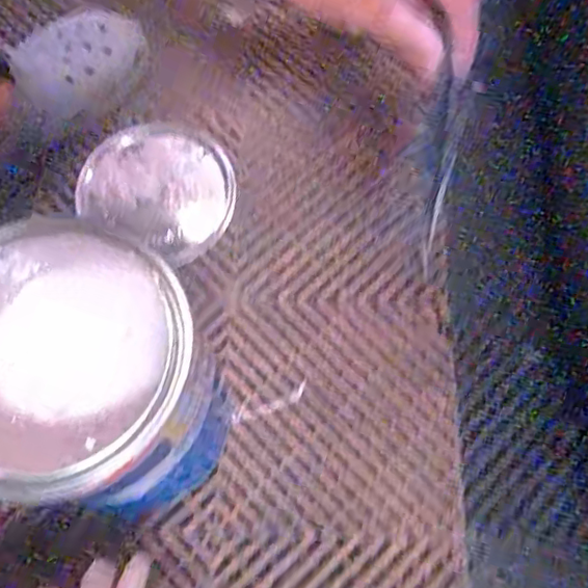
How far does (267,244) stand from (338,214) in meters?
0.075

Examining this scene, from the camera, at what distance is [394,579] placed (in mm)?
490

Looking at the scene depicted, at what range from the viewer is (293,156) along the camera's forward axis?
630 mm

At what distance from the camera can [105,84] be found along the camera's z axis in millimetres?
616

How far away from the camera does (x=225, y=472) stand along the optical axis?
52.0 cm

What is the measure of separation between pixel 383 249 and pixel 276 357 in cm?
14.4

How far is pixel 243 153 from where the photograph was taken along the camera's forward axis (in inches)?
24.74

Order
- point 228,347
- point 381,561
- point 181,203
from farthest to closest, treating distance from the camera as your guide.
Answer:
point 181,203
point 228,347
point 381,561

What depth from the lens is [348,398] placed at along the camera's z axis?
53.9cm

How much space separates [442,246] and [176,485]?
1.043 ft

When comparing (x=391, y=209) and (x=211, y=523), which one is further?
(x=391, y=209)

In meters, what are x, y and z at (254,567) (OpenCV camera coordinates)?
(-0.032, 0.217, 0.492)

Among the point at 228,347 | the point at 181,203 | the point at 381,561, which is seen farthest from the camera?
the point at 181,203

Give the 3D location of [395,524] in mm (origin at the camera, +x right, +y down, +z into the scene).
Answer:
(82, 187, 504)

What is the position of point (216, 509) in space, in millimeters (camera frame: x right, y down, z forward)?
(-63, 177, 509)

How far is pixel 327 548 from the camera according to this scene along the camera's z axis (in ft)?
1.635

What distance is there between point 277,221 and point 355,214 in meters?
0.076

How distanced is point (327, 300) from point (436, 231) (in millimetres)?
123

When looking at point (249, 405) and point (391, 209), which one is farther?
point (391, 209)

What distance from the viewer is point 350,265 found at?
58.3 centimetres

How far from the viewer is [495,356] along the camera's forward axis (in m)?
0.547

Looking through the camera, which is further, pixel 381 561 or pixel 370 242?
pixel 370 242

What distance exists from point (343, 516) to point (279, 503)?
5.3 cm
